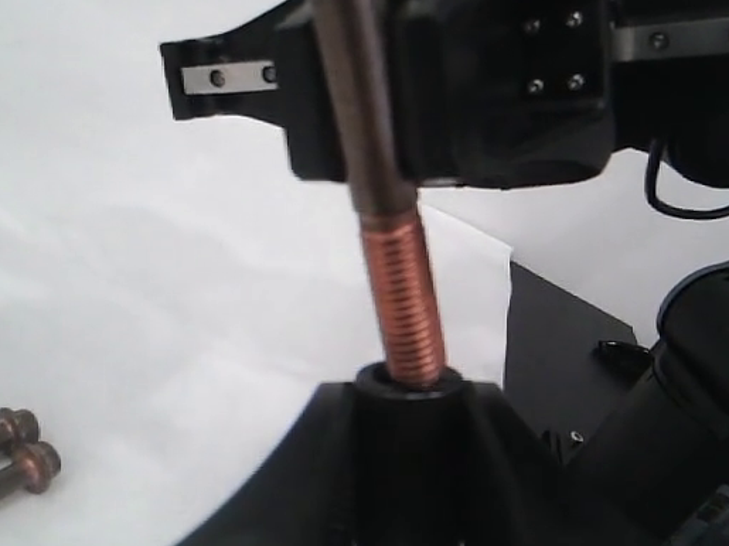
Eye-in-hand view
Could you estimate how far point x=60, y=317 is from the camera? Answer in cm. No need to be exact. Looks like 35 centimetres.
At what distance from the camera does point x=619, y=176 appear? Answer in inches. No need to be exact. It's about 26 inches away.
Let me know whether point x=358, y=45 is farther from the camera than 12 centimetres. No.
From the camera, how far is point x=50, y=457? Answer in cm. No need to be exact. 27 centimetres from the camera.
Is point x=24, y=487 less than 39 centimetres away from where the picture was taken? Yes.
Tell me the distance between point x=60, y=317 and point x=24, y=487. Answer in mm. It comes to 102 millimetres.
